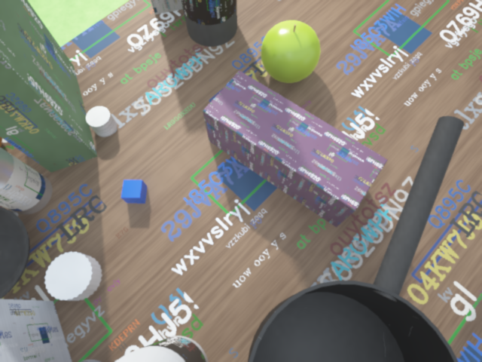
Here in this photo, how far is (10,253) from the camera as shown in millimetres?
381

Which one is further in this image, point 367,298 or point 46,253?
point 46,253

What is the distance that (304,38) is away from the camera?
0.406 meters

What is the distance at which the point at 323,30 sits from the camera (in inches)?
19.69

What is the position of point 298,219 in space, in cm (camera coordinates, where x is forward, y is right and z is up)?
(39.7, 6.9, -4.5)

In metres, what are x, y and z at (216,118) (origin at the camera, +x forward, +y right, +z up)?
(0.363, -0.027, 0.068)

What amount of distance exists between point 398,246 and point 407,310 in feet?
0.176

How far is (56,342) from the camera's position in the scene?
33.4 cm

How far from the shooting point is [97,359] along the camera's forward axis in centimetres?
34.5

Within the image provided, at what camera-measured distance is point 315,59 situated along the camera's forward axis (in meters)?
0.423

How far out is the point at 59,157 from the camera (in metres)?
0.398

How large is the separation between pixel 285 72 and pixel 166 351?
0.336 m

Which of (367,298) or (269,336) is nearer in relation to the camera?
(367,298)

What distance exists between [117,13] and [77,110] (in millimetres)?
201

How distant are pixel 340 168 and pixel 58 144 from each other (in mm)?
313

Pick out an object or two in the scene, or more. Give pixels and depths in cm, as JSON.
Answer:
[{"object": "cube", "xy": [134, 191], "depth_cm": 38.7}, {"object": "box", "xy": [291, 148], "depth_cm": 34.9}]

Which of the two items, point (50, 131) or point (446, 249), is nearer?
point (50, 131)

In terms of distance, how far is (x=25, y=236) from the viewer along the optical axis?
14.07 inches
